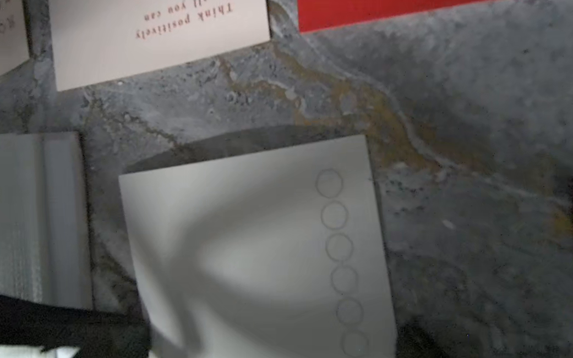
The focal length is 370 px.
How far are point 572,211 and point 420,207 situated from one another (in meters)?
0.030

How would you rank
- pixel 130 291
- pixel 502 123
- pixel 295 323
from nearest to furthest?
pixel 502 123 → pixel 295 323 → pixel 130 291

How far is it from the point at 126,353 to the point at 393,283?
0.303 ft

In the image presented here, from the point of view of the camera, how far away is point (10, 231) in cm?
14.8

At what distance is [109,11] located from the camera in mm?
122

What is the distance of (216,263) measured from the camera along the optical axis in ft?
0.394

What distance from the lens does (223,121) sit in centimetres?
11.2

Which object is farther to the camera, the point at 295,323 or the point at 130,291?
the point at 130,291

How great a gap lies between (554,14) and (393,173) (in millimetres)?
46

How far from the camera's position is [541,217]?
0.284ft

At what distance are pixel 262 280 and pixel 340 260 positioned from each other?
0.026 metres

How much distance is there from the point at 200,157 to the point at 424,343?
77 millimetres

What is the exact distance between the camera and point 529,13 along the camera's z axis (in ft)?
0.266

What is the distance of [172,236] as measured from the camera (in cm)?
12.5

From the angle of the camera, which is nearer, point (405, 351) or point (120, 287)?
point (405, 351)

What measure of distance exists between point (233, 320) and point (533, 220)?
86 mm

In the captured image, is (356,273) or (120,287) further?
(120,287)

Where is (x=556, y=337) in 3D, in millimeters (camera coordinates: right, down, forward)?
(59, 32, 89)

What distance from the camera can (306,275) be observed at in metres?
0.109

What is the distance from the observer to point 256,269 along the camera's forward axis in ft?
0.377

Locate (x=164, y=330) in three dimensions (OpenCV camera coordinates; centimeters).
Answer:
(-4.3, 4.9, 13.2)

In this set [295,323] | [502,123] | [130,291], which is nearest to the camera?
[502,123]

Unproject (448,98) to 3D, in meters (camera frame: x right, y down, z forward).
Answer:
(0.038, -0.018, 0.089)
